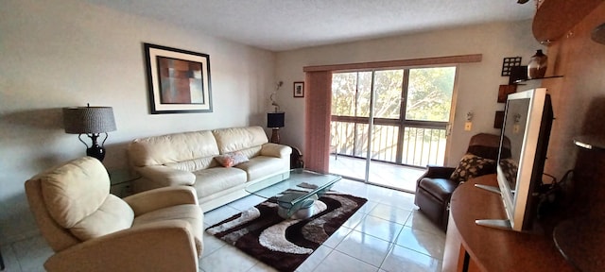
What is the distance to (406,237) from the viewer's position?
7.85 feet

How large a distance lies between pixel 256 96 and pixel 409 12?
2.92m

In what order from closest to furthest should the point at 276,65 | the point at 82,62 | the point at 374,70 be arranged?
the point at 82,62 → the point at 374,70 → the point at 276,65

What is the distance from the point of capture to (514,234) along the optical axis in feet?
3.33

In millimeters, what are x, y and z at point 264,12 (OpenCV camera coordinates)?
(-418, -1345, 2623)

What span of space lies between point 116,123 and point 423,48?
3971 mm

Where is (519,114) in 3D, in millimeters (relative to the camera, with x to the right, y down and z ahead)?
(1056, -104, 1171)

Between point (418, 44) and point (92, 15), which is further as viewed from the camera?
point (418, 44)

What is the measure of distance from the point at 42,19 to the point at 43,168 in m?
1.41

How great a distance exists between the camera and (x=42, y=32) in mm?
2230

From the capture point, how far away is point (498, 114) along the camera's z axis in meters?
2.90

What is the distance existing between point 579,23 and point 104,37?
13.3ft

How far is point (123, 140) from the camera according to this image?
113 inches

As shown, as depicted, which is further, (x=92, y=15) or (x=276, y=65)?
(x=276, y=65)

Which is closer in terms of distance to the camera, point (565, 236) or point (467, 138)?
point (565, 236)

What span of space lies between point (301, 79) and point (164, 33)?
224 centimetres

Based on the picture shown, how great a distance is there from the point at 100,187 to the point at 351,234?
2165 millimetres

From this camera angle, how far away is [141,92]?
117 inches

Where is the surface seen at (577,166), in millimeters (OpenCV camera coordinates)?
(1397, 156, 1224)

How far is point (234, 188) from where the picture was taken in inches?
121

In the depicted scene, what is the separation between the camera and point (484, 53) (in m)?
2.91

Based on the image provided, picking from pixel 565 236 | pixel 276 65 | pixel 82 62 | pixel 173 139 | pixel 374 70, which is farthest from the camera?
pixel 276 65

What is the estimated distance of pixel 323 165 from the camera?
4.38 meters
